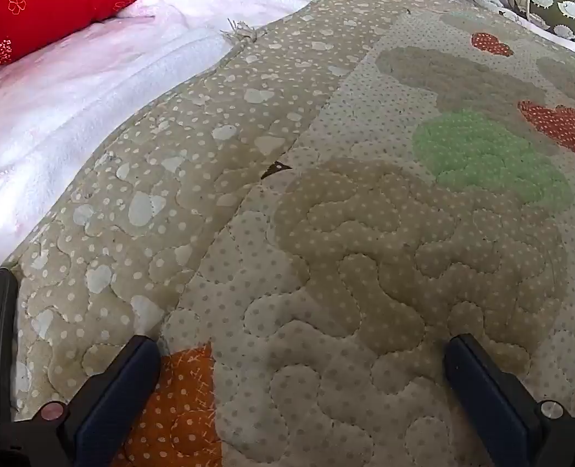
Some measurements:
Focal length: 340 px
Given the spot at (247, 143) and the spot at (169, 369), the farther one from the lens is the spot at (247, 143).
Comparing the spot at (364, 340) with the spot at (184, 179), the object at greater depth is the spot at (184, 179).
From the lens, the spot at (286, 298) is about 110 millimetres away.
